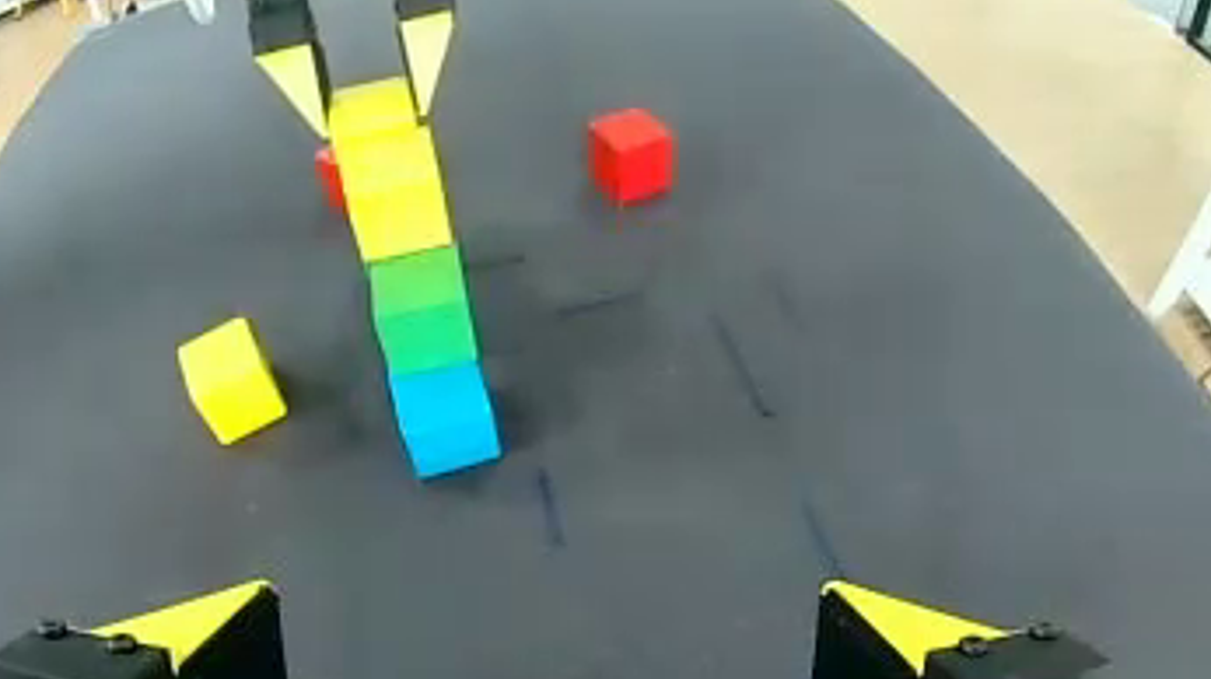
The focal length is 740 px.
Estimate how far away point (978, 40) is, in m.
2.162
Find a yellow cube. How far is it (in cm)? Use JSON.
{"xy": [229, 379], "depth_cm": 24.8}
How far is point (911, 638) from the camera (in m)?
0.080
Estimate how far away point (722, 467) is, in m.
0.250
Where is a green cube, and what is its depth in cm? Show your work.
Position in the image: (425, 327)
Opposite edges: (411, 256), (432, 370)
Span in pixels = √((432 - 411)² + (370 - 256)²) = 116 px
Physical span ≈ 3.7 cm
Depth = focal length × physical span / span in pixels = 740 × 3.7 / 116 = 23.6 cm
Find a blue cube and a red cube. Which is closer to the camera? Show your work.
Blue cube: pixel (449, 421), depth ≈ 23.9 cm
Red cube: pixel (635, 152), depth ≈ 33.4 cm
Comparison: 23.9 < 33.4
Answer: blue cube
